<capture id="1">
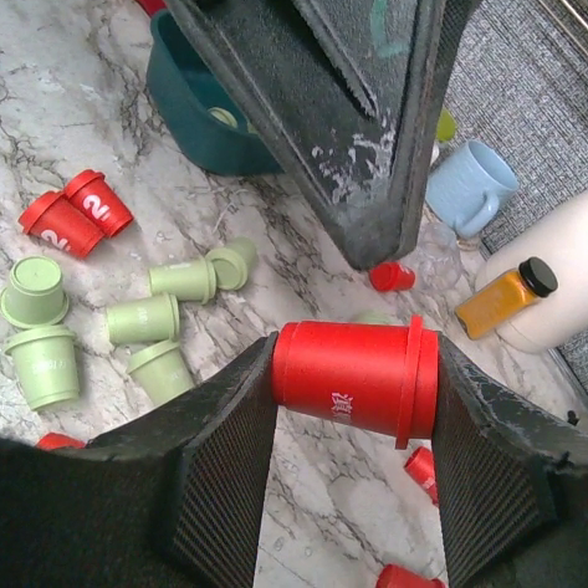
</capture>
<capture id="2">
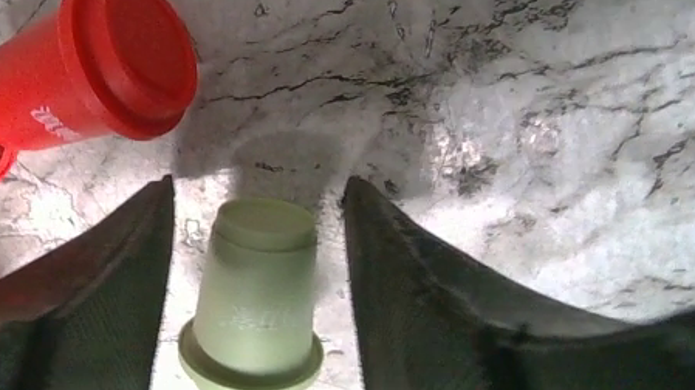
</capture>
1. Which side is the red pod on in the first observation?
left
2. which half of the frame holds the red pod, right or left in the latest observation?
left
